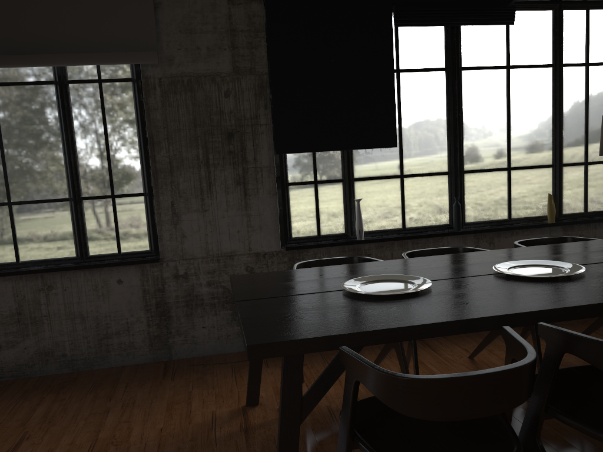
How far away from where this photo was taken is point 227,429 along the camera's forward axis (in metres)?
3.57

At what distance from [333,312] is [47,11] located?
3729 mm

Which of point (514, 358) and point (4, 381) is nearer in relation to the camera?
point (514, 358)

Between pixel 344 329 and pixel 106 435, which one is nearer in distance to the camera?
pixel 344 329

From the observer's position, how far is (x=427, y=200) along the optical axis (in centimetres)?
538

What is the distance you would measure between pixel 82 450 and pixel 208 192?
241 centimetres

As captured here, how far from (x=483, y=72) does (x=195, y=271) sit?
3.51 m

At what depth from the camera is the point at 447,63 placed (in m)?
5.23

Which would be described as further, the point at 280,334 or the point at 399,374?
the point at 280,334

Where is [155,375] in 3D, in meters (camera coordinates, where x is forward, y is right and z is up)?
(4.66, -1.31, -1.18)

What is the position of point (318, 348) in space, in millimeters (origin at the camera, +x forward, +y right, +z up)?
(2273, 76, -459)

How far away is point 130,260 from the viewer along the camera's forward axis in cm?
482

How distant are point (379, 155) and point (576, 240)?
195 cm

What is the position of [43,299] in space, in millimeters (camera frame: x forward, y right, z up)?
(4736, -2343, -518)

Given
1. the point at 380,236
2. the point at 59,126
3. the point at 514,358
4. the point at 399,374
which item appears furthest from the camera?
the point at 380,236

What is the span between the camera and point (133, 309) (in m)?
4.89

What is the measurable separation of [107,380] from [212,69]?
294cm

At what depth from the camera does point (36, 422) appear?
3.86 meters

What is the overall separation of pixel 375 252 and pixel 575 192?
2.36 metres

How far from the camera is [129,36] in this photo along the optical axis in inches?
179

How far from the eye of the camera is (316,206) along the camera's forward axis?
5173 mm

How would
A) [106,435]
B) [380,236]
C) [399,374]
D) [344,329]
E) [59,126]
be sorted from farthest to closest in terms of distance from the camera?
[380,236], [59,126], [106,435], [344,329], [399,374]

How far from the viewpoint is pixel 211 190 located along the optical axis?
4.88 m
